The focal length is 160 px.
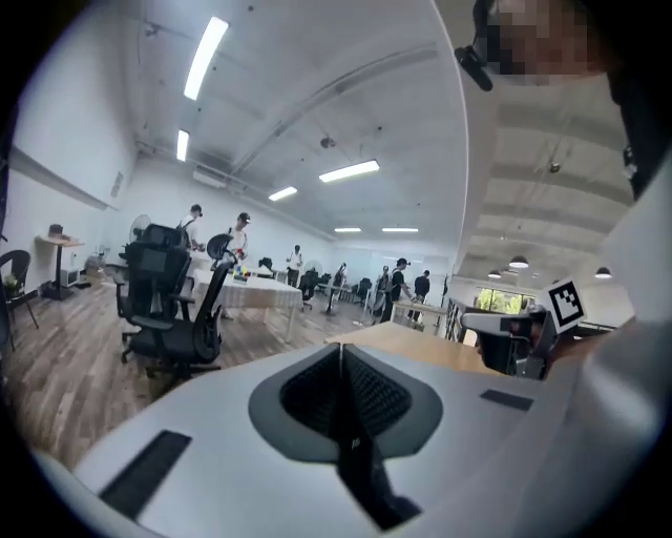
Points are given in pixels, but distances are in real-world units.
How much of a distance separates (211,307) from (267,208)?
15.756 ft

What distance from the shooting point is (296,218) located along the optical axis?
584.6 cm

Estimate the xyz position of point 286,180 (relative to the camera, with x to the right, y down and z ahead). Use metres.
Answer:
(-1.705, -2.825, 4.547)

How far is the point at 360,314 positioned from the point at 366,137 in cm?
450.7

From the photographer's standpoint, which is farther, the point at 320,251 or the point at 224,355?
the point at 320,251

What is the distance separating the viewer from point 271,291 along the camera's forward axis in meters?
1.721

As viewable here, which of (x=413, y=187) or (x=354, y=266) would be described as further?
(x=354, y=266)

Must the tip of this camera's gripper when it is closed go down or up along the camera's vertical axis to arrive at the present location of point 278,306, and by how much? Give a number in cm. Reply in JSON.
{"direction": "down", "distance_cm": 40.2}

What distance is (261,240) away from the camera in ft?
16.911

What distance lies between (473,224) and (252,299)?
307.8 centimetres

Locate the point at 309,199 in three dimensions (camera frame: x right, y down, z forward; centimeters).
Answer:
(-114.6, -262.7, 565.8)

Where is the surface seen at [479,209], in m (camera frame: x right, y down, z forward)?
(1.721, -0.727, 1.513)

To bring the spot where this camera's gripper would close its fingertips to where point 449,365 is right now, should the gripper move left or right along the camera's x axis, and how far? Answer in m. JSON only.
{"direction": "right", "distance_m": 0.515}

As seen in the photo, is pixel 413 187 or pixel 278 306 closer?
pixel 278 306

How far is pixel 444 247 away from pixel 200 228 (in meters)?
8.021

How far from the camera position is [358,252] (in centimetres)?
664.9

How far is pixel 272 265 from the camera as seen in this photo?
5552 mm

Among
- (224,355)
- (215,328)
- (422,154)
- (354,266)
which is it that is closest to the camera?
(215,328)

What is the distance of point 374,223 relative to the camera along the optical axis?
6495 mm

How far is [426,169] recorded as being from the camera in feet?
9.679

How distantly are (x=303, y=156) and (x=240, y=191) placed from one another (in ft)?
7.028

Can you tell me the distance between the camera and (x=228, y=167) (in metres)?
3.461

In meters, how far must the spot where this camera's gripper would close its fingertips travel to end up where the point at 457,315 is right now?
2.556

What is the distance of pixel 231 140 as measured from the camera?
2508mm

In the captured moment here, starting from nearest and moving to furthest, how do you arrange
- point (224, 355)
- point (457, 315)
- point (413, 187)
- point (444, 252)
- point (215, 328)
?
point (215, 328) → point (224, 355) → point (457, 315) → point (413, 187) → point (444, 252)

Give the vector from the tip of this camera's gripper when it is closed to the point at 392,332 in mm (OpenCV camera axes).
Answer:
(356, 391, 914)

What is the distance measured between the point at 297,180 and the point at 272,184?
1124 mm
